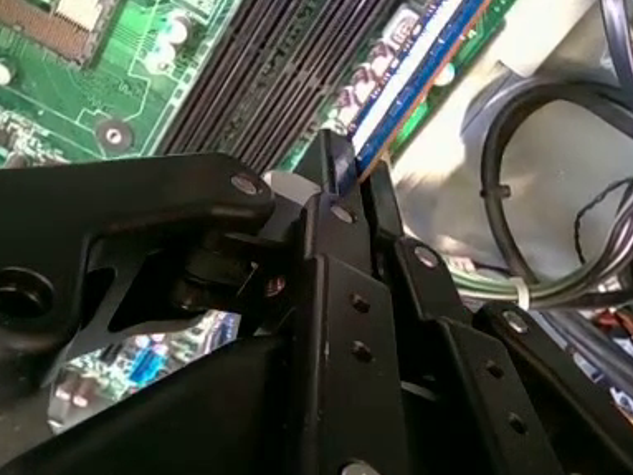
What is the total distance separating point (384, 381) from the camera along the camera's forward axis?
0.08 m

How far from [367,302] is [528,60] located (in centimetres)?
13.5

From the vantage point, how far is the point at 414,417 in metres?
0.09

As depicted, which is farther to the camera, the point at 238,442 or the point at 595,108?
the point at 595,108

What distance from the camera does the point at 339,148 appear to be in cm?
14.9

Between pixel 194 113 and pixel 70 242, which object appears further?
pixel 194 113

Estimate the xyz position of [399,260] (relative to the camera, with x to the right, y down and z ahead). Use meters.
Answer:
(0.016, 0.004, 0.125)

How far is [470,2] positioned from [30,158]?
147 mm

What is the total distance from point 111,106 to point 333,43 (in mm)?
73

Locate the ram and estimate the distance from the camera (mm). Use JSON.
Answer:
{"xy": [425, 45], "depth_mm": 186}

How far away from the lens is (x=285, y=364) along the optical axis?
8.6 cm

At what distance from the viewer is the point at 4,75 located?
19.2 centimetres

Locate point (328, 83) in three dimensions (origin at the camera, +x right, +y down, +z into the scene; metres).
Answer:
(0.003, -0.046, 0.192)

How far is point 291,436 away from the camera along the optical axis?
7.0 centimetres

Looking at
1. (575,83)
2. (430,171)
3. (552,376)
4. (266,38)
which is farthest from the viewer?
(430,171)

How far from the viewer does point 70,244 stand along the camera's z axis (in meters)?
0.08

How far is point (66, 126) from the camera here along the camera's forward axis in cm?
20.6
